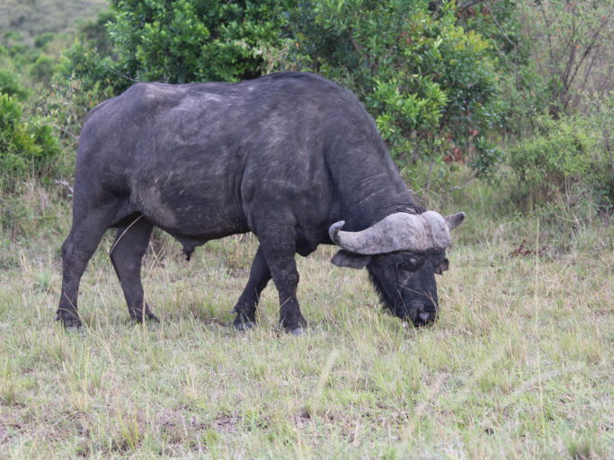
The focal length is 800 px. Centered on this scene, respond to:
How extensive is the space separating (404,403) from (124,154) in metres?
3.62

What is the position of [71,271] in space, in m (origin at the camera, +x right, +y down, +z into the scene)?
(-2.14, 0.38, 7.27)

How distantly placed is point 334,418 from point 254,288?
2803mm

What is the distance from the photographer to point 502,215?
10.4 metres

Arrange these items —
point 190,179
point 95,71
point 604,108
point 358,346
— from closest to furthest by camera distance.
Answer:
point 358,346 → point 190,179 → point 604,108 → point 95,71

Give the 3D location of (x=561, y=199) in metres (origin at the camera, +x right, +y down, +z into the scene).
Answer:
(3.04, -0.37, 9.59)

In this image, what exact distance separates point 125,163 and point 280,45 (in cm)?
372

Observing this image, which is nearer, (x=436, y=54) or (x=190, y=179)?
(x=190, y=179)

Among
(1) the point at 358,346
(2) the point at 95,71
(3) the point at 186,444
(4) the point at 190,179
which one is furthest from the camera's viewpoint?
(2) the point at 95,71

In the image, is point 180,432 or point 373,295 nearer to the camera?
point 180,432

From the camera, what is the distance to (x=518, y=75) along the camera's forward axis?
37.5 feet

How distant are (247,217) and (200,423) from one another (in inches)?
101

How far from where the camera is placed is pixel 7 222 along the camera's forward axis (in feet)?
33.3

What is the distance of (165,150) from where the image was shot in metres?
6.98

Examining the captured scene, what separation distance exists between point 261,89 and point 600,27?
576cm

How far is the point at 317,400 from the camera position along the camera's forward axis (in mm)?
4641

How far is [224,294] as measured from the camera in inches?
322

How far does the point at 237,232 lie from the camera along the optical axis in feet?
23.6

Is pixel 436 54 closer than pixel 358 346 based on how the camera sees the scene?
No

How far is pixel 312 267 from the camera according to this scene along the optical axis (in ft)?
29.5

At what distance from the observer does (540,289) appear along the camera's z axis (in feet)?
24.3

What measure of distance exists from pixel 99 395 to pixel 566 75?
870 centimetres

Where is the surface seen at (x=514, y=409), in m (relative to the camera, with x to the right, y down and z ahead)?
(1.15, 0.99, 4.44)
